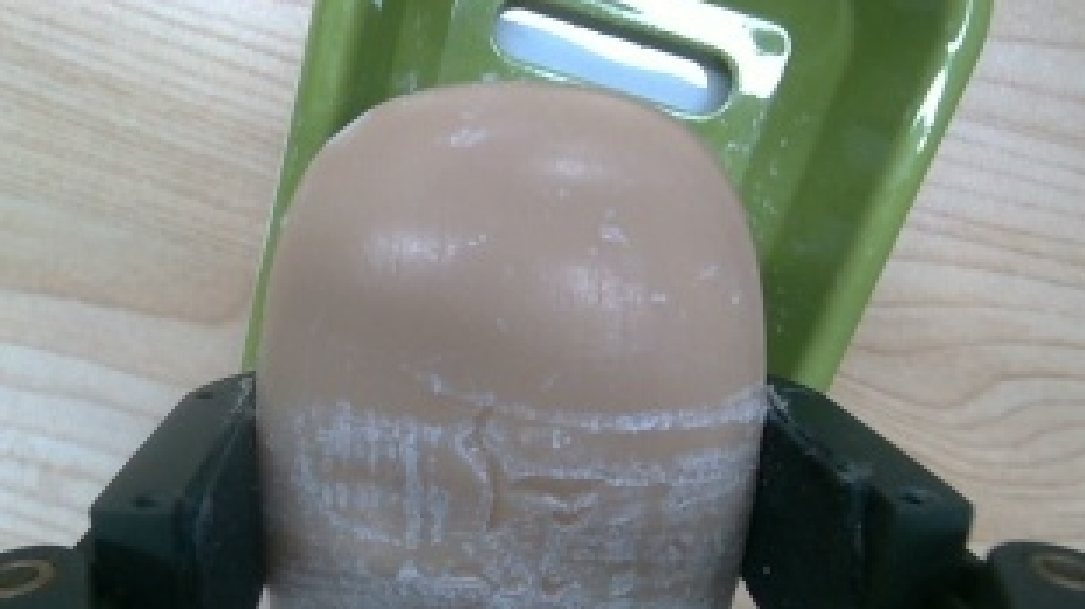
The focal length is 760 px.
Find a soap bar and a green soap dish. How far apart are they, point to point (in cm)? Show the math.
Soap bar: at (512, 341), depth ~ 7.0 cm
Green soap dish: at (806, 71), depth ~ 12.9 cm
Offset across the image ~ 7.5 cm
Depth offset = 12.9 - 7.0 = 5.9 cm
Distance = sqrt(offset across the image**2 + depth offset**2) = sqrt(7.5**2 + 5.9**2) = 9.5 cm
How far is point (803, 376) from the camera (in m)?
0.12
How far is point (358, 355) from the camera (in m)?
0.07
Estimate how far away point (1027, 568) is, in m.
0.06
